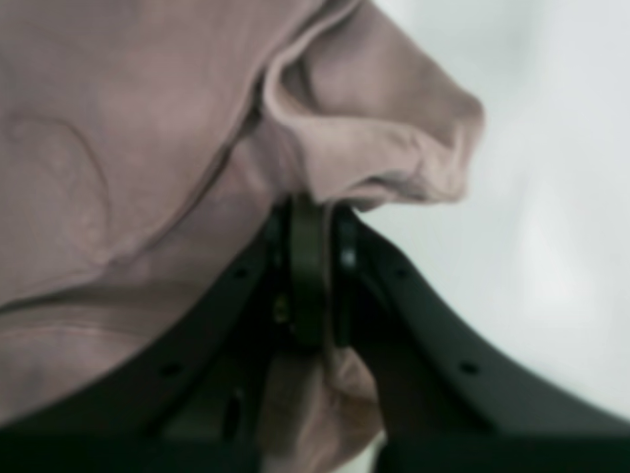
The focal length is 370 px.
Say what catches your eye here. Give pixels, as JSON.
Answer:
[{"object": "T-shirt", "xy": [96, 130]}]

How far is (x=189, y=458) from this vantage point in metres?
0.039

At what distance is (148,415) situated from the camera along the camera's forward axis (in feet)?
0.165

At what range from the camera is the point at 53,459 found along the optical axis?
0.039 metres

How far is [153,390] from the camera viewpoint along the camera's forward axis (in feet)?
0.179

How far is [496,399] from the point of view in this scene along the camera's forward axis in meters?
0.052

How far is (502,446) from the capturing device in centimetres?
3.8

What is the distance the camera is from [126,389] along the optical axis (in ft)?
0.179

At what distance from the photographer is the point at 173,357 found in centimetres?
6.2
